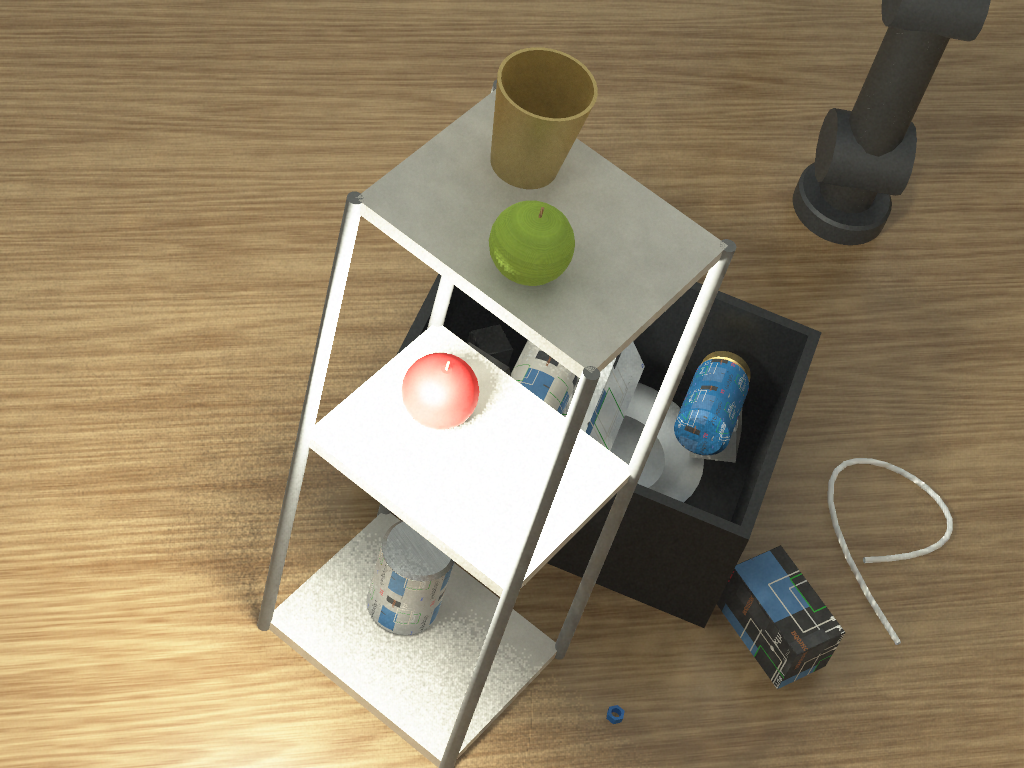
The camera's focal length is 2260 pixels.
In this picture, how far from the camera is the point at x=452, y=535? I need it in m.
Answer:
Roughly 1.99 meters from the viewpoint.
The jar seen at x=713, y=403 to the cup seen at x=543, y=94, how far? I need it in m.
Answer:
Somewhere around 0.64 meters.
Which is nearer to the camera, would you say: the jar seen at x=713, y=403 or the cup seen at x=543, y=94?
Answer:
The cup is nearer.
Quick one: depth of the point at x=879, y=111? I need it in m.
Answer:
2.62 meters.
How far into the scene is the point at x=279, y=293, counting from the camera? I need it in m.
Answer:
About 2.54 meters.
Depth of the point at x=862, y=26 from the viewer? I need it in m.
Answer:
That's 3.02 meters.
